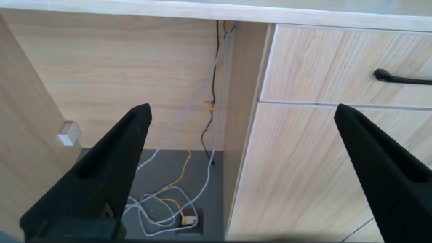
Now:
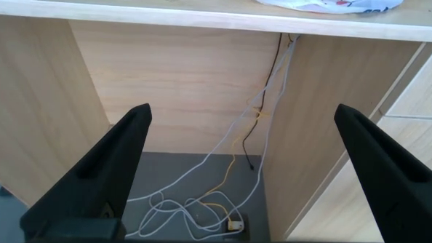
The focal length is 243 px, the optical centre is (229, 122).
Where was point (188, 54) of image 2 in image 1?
[129, 48]
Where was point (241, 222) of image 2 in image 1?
[195, 217]
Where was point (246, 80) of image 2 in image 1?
[192, 74]
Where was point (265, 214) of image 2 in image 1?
[221, 210]
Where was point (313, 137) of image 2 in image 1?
[237, 129]
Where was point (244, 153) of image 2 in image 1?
[203, 148]
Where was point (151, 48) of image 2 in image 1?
[91, 42]
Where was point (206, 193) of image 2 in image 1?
[163, 189]
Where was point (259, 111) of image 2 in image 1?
[211, 105]
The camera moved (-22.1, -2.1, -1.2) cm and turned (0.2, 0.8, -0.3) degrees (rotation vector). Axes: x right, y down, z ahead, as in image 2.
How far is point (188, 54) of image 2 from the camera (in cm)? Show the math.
Same point in image 1: (129, 48)
Lens distortion: small
Without the rotation = (129, 48) rotated by (-0.2, -0.8, 0.3) degrees = (126, 48)
Disparity in x = 126 - 188 = -62 px
Pixels from centre = 126 - 229 = -103 px
Depth = (focal length * move right - pixels from centre * move ahead) / disparity = (243 * (-22.1) - (-103) * (-1.2)) / (-62) = (-5370.3 - 123.6) / (-62) = -5493.9 / (-62) = 88.6 cm
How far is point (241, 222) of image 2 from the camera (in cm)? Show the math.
Same point in image 1: (195, 217)
Lens distortion: small
Without the rotation = (195, 217) rotated by (-0.2, -0.8, 0.3) degrees = (191, 218)
Disparity in x = 191 - 241 = -50 px
Pixels from centre = 191 - 229 = -38 px
Depth = (focal length * move right - pixels from centre * move ahead) / disparity = (243 * (-22.1) - (-38) * (-1.2)) / (-50) = (-5370.3 - 45.6) / (-50) = -5415.9 / (-50) = 108.3 cm
